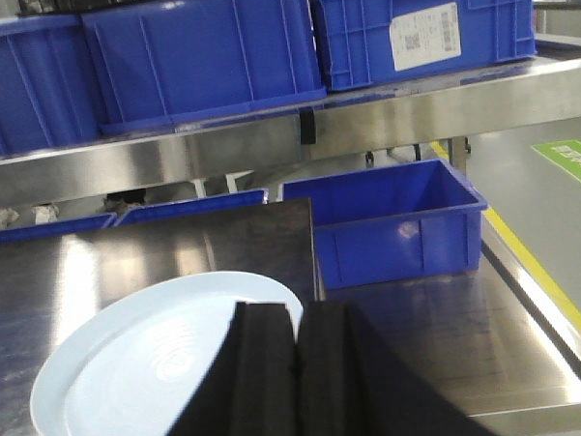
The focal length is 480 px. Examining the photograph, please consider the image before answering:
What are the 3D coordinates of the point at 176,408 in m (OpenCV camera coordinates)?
(-0.071, 0.119, 0.309)

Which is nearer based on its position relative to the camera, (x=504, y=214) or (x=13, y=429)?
(x=13, y=429)

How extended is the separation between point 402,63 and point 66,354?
586 millimetres

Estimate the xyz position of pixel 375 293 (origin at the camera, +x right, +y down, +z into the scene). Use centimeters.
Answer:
(19.7, 17.4, 112.5)

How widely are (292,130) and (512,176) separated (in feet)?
7.925

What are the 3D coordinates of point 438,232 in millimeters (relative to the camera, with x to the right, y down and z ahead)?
(332, 32, 1090)

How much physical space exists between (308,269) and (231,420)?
14.20 inches

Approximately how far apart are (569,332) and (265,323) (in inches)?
36.58

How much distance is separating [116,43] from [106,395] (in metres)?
0.540

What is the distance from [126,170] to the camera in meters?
0.591

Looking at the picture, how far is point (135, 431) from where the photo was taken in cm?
29.7

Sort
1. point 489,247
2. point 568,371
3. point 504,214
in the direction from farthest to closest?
1. point 504,214
2. point 489,247
3. point 568,371

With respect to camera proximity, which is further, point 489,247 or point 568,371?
point 489,247

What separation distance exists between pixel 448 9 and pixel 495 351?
0.587 metres

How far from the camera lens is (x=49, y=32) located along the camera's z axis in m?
0.615

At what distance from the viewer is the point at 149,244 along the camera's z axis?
1.825 feet

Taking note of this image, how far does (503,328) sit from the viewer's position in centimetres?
92.9

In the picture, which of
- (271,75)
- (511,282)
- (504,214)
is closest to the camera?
(271,75)

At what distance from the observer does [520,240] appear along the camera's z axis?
2032 mm

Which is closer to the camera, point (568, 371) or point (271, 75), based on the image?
point (271, 75)

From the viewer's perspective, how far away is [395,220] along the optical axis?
3.521 ft

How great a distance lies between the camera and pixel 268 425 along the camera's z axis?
0.259 ft

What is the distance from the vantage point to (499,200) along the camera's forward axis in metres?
2.405
